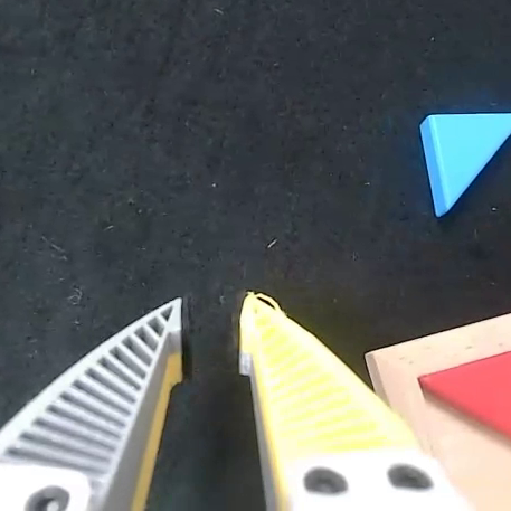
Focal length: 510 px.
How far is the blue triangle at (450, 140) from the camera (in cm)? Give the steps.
Real span ~ 2.4 cm
Endpoints: (424, 120), (483, 167)
Span in pixels = sqrt((483 - 424)**2 + (167 - 120)**2) = 75 px
Distance = focal length * real span / span in pixels = 510 * 2.4 / 75 = 16.3 cm
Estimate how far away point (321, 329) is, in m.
0.15
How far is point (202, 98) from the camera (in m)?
0.18
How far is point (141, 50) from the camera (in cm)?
18.2
